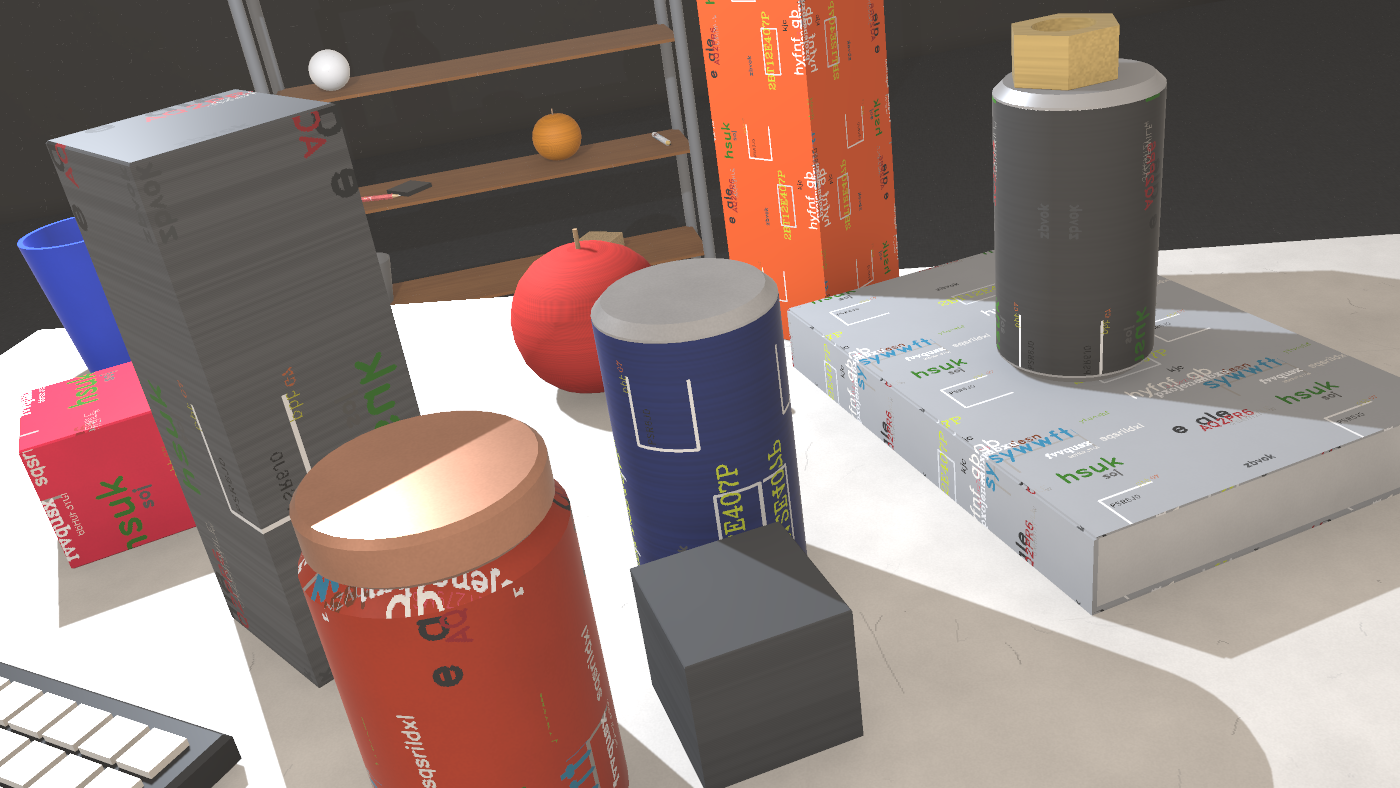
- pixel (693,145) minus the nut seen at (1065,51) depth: 1514 mm
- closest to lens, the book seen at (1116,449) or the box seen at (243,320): The box
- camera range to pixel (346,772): 391 mm
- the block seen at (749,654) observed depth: 344 mm
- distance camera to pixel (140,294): 384 mm
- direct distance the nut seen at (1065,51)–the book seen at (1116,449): 151 mm
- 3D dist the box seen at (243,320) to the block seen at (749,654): 193 mm
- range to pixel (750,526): 415 mm
